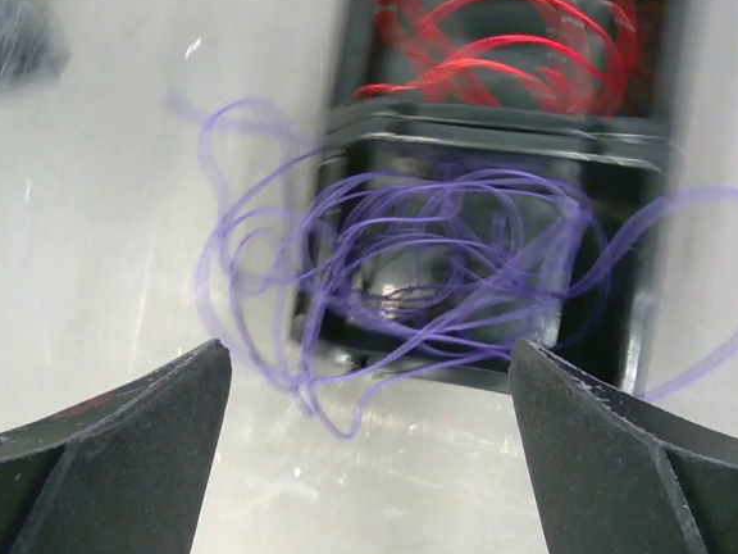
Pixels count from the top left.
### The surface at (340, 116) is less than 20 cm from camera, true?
no

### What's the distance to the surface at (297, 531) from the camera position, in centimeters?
roughly 32.1 cm

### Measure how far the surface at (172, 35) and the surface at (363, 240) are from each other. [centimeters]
roughly 21.1 cm

